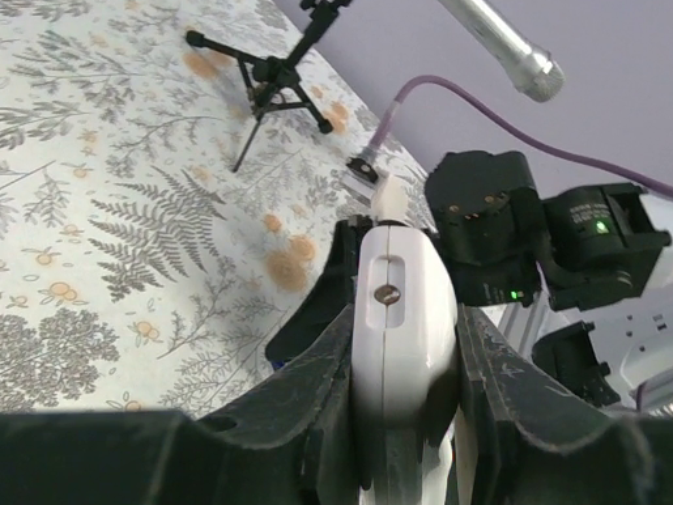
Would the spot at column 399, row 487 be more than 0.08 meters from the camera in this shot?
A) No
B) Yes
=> B
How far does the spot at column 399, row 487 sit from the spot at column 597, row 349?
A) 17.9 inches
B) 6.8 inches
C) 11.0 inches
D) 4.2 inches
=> A
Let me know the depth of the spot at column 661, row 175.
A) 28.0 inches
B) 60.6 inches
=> A
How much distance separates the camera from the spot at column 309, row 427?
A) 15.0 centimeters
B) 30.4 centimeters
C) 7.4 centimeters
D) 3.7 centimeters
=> C
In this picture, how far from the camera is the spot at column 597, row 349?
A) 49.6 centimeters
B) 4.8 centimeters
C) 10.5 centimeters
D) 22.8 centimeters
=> A
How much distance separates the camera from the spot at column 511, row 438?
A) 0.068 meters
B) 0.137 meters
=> A
